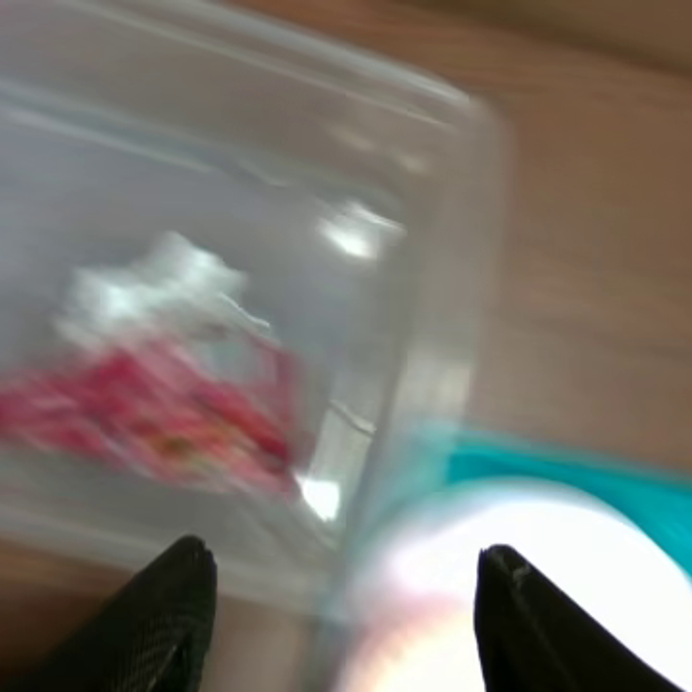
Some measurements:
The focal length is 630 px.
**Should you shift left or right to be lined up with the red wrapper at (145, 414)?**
left

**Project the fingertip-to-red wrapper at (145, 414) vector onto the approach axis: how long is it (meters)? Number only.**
0.174

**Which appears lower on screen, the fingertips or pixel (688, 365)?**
the fingertips

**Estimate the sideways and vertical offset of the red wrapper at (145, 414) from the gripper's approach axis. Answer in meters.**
left 0.093, then down 0.082

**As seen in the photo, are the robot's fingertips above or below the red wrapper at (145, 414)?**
below

